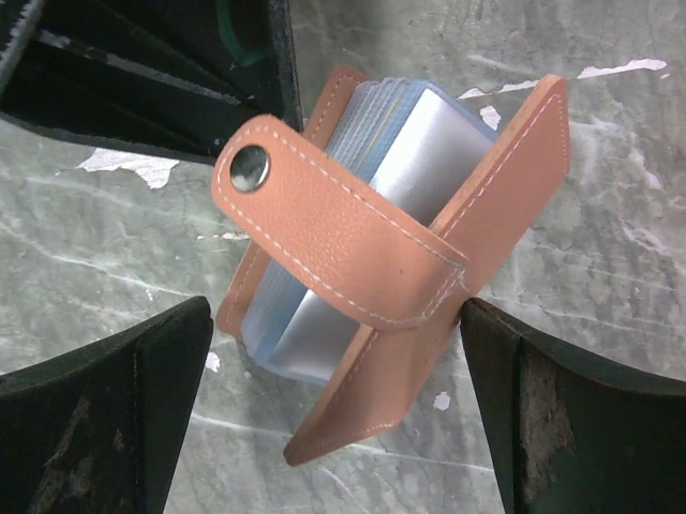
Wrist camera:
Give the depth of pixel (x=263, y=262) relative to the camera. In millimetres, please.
Maybe 154 millimeters.
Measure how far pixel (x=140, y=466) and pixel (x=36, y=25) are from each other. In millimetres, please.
Looks like 93 millimeters.
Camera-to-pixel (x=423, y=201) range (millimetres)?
I'd say 122 millimeters.
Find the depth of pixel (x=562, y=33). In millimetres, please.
It's roughly 147 millimeters from the lens.
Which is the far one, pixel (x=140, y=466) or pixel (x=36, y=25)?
Pixel (x=140, y=466) is farther.
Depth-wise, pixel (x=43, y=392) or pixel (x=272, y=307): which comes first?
The nearer one is pixel (x=43, y=392).
